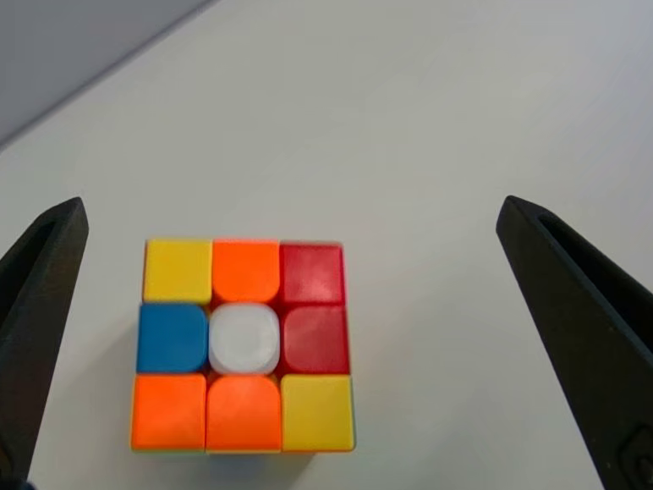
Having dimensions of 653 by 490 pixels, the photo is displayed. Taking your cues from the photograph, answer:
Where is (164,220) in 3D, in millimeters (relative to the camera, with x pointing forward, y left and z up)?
(216, 66, 10)

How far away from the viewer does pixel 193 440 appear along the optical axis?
0.134m

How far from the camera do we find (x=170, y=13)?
0.802ft

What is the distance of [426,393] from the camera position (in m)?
0.209

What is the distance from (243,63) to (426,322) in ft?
0.471

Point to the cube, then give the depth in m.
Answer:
(241, 345), 0.145 m

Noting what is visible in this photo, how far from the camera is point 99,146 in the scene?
22.3 cm

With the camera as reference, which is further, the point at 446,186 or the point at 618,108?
the point at 618,108

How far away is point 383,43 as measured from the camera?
273 mm

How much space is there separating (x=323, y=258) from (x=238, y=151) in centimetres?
9.4

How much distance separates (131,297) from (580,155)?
21.1 centimetres

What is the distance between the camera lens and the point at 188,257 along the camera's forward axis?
0.152 m

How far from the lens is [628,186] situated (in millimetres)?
264

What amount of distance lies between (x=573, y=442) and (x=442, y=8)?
21.2cm

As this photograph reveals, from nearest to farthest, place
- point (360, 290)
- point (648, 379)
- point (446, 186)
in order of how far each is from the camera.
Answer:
point (648, 379), point (360, 290), point (446, 186)

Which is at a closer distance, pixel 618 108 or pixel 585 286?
pixel 585 286

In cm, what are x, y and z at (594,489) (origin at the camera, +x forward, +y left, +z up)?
(20.7, -9.4, -8.7)

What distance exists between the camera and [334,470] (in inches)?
7.56
